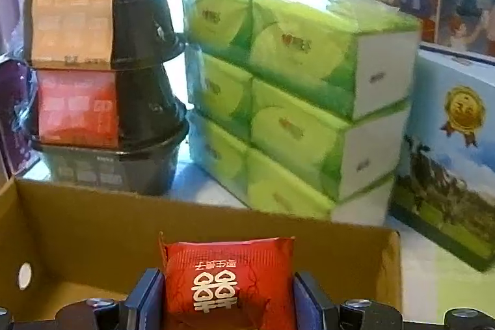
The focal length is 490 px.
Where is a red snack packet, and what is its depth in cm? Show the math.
Pixel: (226, 288)
Edges: (164, 295), (292, 296)
Span in pixels = sqrt((292 - 164)^2 + (296 - 295)^2) = 128 px
True span ≈ 3.0 cm
Distance = focal length * true span / span in pixels = 490 * 3.0 / 128 = 11.5 cm
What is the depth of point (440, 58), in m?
0.44
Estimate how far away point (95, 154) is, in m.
0.54
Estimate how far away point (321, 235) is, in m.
0.36
